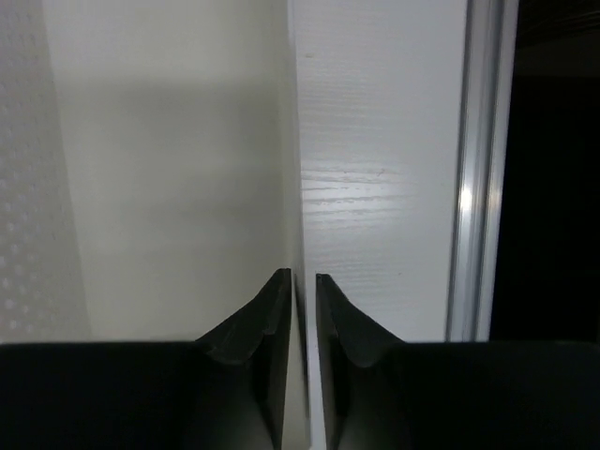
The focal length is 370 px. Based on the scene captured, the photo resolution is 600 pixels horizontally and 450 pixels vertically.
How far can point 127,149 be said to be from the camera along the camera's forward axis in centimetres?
19.9

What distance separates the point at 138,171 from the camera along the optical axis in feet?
0.659

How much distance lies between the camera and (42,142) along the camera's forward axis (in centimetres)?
18.2

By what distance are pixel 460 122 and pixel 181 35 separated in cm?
16.7

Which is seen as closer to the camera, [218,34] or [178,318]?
[218,34]

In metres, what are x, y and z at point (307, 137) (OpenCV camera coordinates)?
(0.001, -0.052, 0.208)

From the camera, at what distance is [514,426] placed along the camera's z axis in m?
0.029

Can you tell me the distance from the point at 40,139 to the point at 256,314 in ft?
0.525

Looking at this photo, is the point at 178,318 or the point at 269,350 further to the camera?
the point at 178,318

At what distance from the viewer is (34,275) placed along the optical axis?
17.6cm

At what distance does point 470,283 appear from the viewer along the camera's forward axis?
0.236 meters

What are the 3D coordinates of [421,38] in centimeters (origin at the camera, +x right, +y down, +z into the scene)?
(6.5, -10.8, 20.6)

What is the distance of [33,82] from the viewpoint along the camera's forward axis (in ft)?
0.586

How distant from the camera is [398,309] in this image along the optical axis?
9.04 inches

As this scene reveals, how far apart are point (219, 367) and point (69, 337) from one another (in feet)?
0.661

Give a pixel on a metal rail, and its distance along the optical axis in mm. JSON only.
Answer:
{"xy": [478, 187], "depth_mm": 225}

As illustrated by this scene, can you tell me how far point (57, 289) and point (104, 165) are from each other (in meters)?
0.069

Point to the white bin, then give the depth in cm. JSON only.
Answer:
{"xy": [298, 169], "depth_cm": 21.0}
